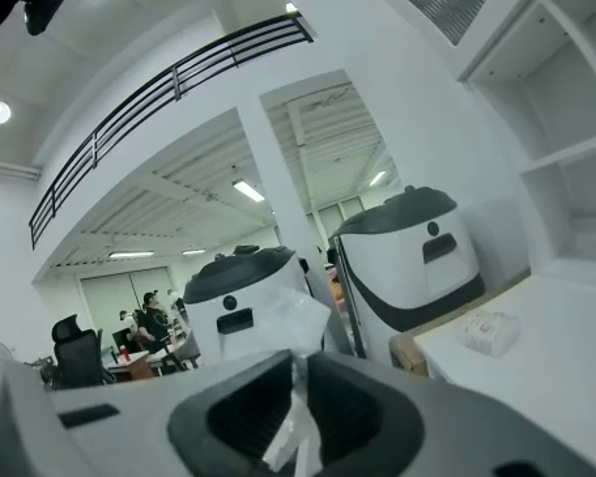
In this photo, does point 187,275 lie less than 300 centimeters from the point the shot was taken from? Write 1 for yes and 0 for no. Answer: 0
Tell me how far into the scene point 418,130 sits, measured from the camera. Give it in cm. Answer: 90.7 centimeters
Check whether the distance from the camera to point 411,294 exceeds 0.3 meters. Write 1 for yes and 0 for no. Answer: 1
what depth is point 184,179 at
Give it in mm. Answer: 2548 millimeters
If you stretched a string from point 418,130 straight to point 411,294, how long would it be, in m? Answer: 0.886 meters
